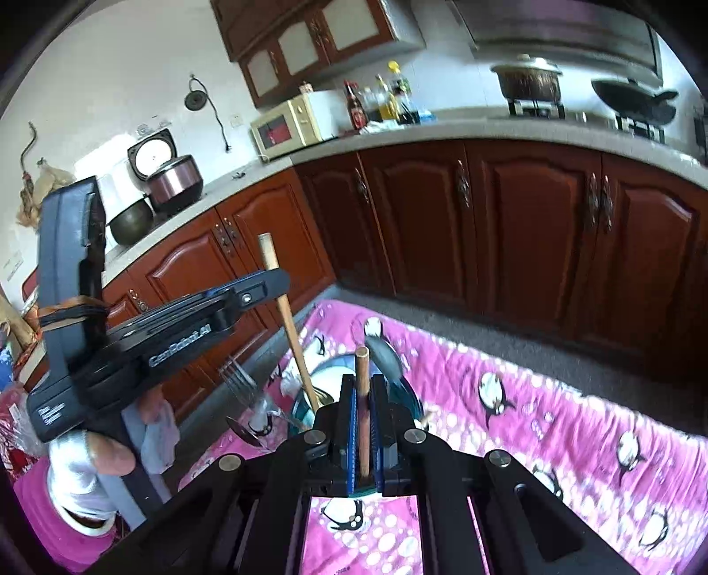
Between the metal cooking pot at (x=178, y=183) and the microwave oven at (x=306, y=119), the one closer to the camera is the metal cooking pot.
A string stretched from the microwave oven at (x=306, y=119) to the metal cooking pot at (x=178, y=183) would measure 69.8 cm.
